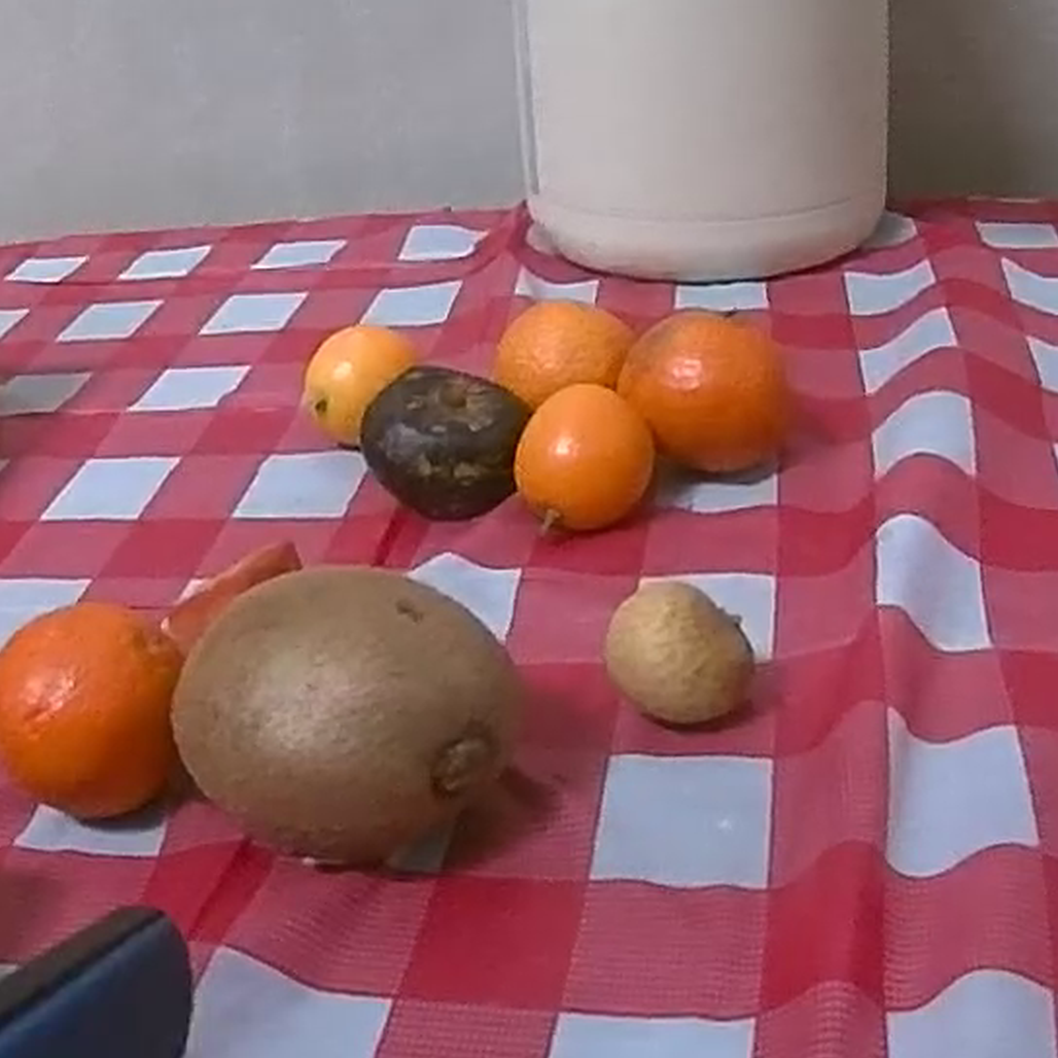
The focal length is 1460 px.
(1) Does the kiwi at (x=337, y=705) fall short of being as close to the camera as the dark brown fruit at (x=446, y=432)?
(1) no
(2) yes
Solution: (1) no
(2) If a radar at the camera scanned the scene, which of the dark brown fruit at (x=446, y=432) or the kiwi at (x=337, y=705) would give the shorter echo delay?
(1) the dark brown fruit
(2) the kiwi
Solution: (2) the kiwi
(3) Imagine wiping the image blank with a sideways stroke beginning at the left border. Does the kiwi at (x=337, y=705) vanish ahead of the centre point?
(1) yes
(2) no
Solution: (1) yes
